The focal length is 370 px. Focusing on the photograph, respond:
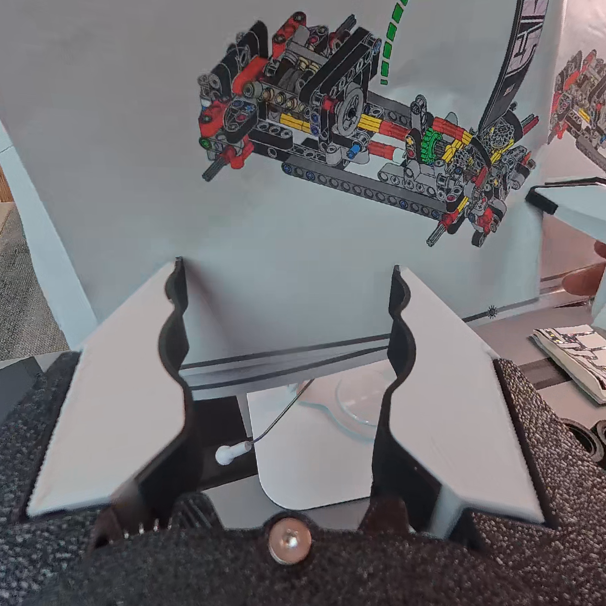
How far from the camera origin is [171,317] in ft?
0.331

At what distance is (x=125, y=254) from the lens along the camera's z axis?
13.3 centimetres

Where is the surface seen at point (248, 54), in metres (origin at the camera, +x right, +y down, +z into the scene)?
(-0.018, -0.080, 0.119)

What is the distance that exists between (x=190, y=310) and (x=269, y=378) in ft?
0.146

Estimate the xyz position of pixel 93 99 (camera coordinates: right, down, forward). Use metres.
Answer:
(-0.064, -0.062, 0.112)

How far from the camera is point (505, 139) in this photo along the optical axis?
0.542 ft

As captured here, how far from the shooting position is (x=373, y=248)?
0.518ft

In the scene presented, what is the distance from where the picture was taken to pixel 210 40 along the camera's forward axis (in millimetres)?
115

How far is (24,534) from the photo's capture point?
5.5 centimetres

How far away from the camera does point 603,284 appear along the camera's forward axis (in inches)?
6.69

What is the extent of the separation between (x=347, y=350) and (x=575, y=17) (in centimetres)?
21.5

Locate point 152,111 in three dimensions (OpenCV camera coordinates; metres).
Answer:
(-0.048, -0.061, 0.117)

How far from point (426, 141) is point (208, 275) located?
10.2 cm

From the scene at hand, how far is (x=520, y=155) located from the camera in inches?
6.74

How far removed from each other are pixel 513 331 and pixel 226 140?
1.480 ft

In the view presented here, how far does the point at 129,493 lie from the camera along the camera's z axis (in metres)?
0.061

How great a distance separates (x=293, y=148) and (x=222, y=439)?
0.850 feet

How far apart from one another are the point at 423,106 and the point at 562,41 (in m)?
0.123
